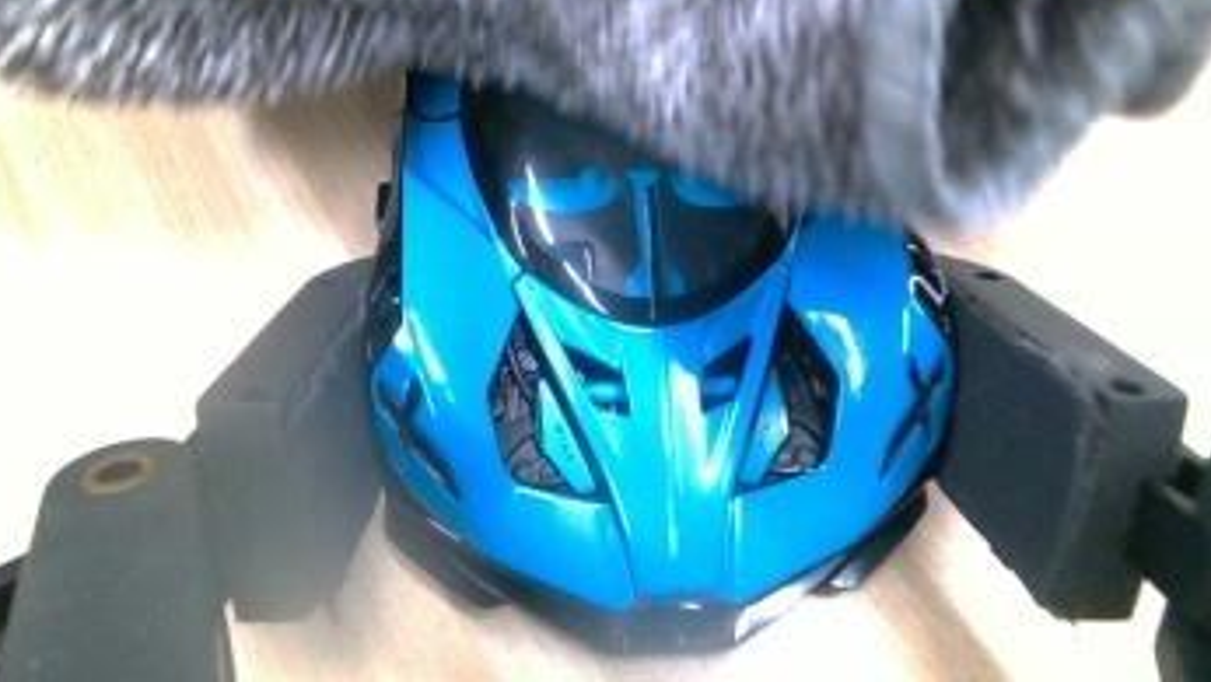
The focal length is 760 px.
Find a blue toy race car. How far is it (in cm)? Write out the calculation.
Pixel: (666, 365)
Edges: (369, 300), (922, 500)
Span in the image = √((922 - 369)² + (500 - 300)²) = 588 px
True span ≈ 5.8 cm
Depth = focal length × true span / span in the image = 760 × 5.8 / 588 = 7.5 cm
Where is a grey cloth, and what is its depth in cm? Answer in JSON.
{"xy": [866, 29], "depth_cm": 5.5}
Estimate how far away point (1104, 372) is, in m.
0.063
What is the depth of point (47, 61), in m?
0.082
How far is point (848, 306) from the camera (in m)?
0.075
